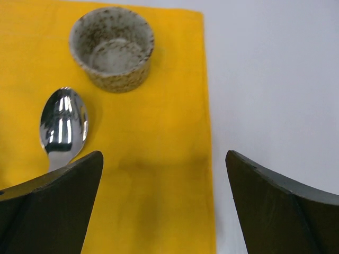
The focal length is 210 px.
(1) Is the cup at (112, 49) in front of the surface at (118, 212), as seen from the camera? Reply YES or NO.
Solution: NO.
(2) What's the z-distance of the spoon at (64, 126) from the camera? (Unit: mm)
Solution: 171 mm.
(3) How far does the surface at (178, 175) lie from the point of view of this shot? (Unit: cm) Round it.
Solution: 18 cm.
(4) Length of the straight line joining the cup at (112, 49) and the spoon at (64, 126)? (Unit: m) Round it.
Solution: 0.09 m.
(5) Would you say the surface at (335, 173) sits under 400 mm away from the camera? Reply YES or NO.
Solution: YES.
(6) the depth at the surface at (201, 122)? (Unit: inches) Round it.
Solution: 8 in.
